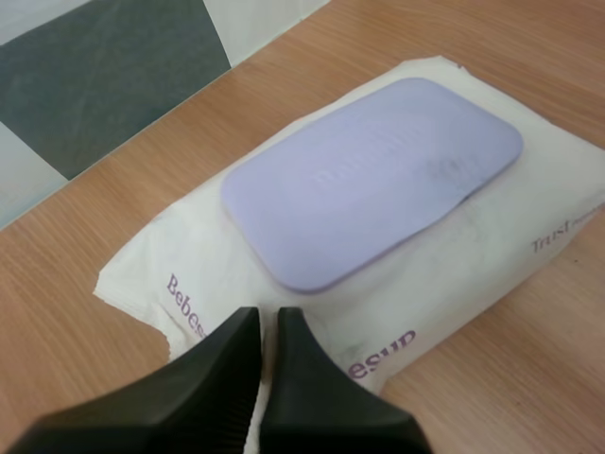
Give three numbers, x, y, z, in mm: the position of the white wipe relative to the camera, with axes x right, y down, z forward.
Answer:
(-51, 20, 147)
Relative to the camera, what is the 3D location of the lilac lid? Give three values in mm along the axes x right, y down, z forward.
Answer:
(24, -20, 141)
